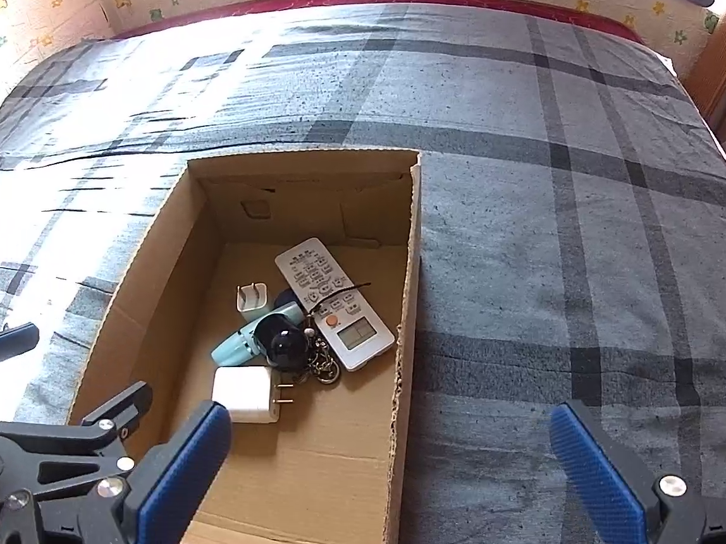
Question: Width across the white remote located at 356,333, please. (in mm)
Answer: 41 mm

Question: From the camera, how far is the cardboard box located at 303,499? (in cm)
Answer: 25.7 cm

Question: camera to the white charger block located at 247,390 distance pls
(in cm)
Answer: 27.7 cm

